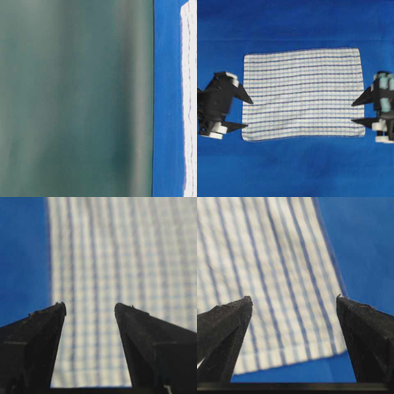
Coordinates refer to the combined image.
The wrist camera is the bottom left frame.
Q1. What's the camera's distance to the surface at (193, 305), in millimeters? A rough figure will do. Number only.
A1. 317

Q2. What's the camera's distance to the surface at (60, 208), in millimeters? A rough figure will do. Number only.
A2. 334

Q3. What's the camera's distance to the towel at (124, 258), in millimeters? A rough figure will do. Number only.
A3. 324

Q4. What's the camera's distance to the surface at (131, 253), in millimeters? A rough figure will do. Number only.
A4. 325

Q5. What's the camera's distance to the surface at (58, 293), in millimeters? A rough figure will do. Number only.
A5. 314

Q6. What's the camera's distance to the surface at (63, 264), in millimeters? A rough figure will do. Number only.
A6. 321

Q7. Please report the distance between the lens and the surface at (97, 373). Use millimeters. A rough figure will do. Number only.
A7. 299

